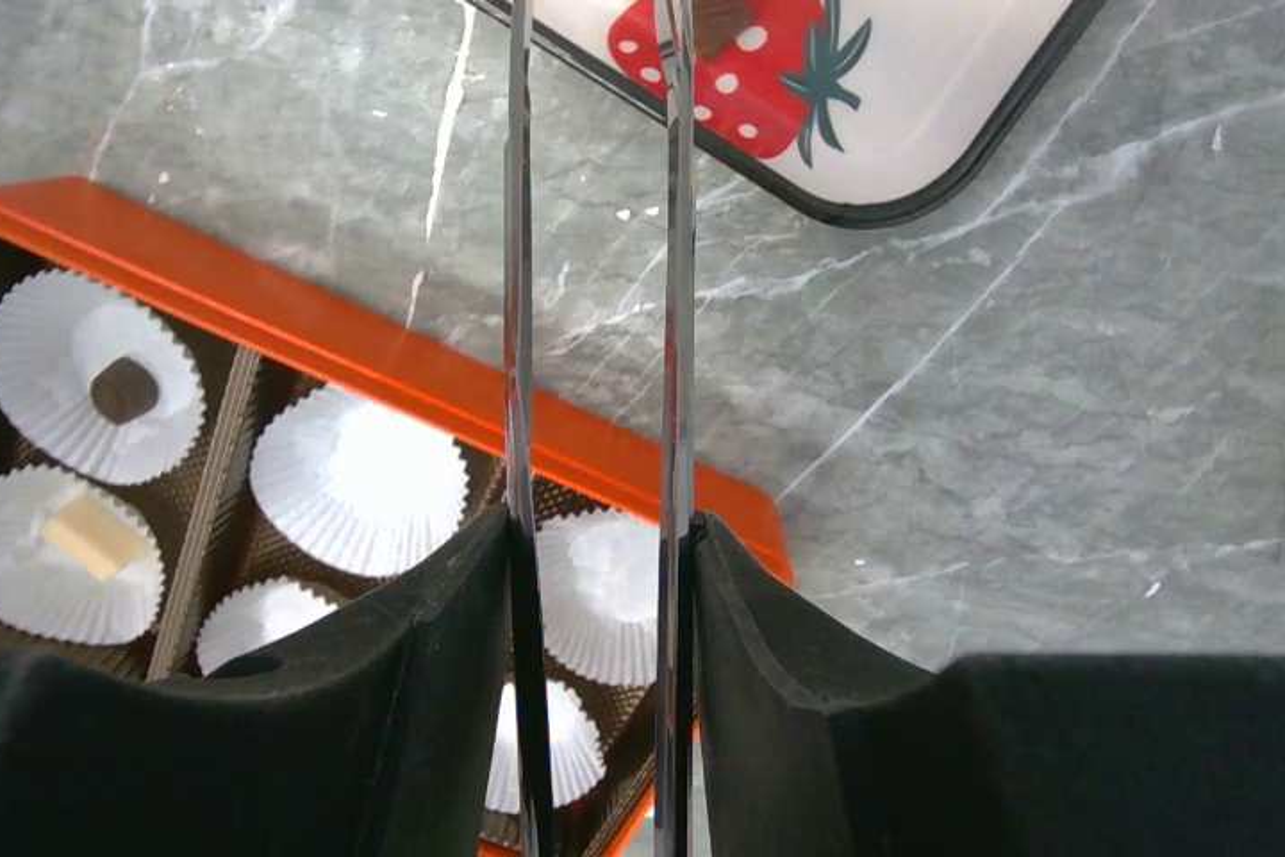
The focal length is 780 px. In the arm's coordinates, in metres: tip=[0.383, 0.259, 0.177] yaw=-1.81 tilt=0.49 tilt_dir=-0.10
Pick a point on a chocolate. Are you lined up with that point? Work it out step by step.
Chocolate: pixel (124, 388)
Where the gripper would land: (649, 316)
Offset right in the image ≈ -0.213 m
Offset up in the image ≈ -0.028 m
Image right, in the arm's axes = (cos(yaw), sin(yaw)) = (cos(-1.81), sin(-1.81)) = (-0.237, -0.972)
Image up, in the arm's axes = (-sin(yaw), cos(yaw)) = (0.972, -0.237)
Move = offset right * image right + offset up * image up = -0.213 * (-0.237, -0.972) + (-0.028) * (0.972, -0.237) = (0.023, 0.214) m
Goal = tip + move = (0.383, 0.259) + (0.023, 0.214) = (0.406, 0.473) m
Distance to move = sqrt(0.023^2 + 0.214^2) = 0.215 m
Lined up (within 0.02 m)? 0.215 >= 0.02, so no
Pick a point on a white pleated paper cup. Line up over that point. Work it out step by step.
White pleated paper cup: pixel (66, 325)
Where the gripper would land: (649, 316)
Offset right in the image ≈ -0.229 m
Offset up in the image ≈ -0.002 m
Image right, in the arm's axes = (cos(yaw), sin(yaw)) = (cos(-1.81), sin(-1.81)) = (-0.237, -0.972)
Image up, in the arm's axes = (-sin(yaw), cos(yaw)) = (0.972, -0.237)
Move = offset right * image right + offset up * image up = -0.229 * (-0.237, -0.972) + (-0.002) * (0.972, -0.237) = (0.052, 0.223) m
Goal = tip + move = (0.383, 0.259) + (0.052, 0.223) = (0.435, 0.482) m
Distance to move = sqrt(0.052^2 + 0.223^2) = 0.229 m
Already lined up (within 0.02 m)? 0.229 >= 0.02, so no
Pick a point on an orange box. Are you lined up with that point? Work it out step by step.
Orange box: pixel (61, 218)
Where the gripper would land: (649, 316)
Offset right in the image ≈ -0.195 m
Offset up in the image ≈ 0.043 m
Image right, in the arm's axes = (cos(yaw), sin(yaw)) = (cos(-1.81), sin(-1.81)) = (-0.237, -0.972)
Image up, in the arm's axes = (-sin(yaw), cos(yaw)) = (0.972, -0.237)
Move = offset right * image right + offset up * image up = -0.195 * (-0.237, -0.972) + 0.043 * (0.972, -0.237) = (0.088, 0.179) m
Goal = tip + move = (0.383, 0.259) + (0.088, 0.179) = (0.471, 0.438) m
Distance to move = sqrt(0.088^2 + 0.179^2) = 0.199 m
Lined up (within 0.02 m)? 0.199 >= 0.02, so no
